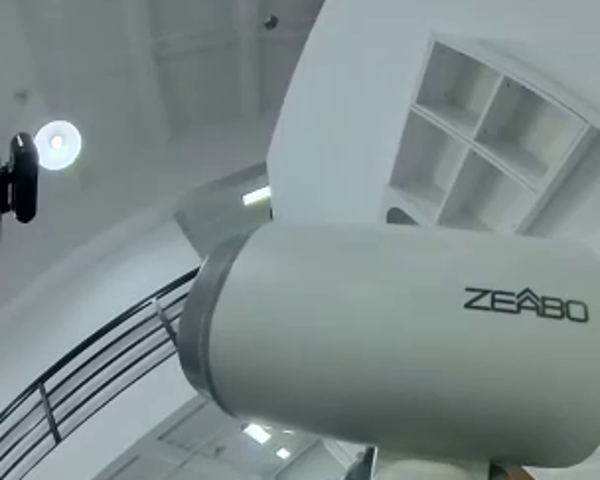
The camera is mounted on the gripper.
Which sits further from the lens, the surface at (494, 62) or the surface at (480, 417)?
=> surface at (494, 62)
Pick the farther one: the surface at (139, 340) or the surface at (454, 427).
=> surface at (139, 340)
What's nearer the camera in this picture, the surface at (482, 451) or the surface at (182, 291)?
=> surface at (482, 451)
